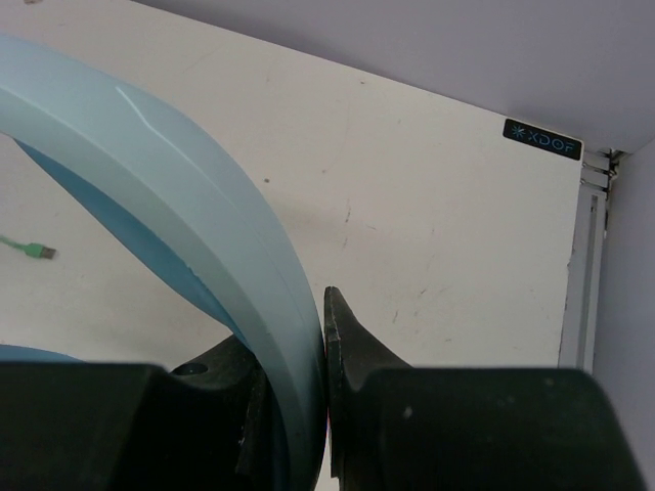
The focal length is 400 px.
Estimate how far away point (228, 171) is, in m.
0.083
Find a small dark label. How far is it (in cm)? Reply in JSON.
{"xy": [535, 137], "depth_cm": 55.4}
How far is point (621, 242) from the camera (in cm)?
51.0
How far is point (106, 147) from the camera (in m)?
0.061
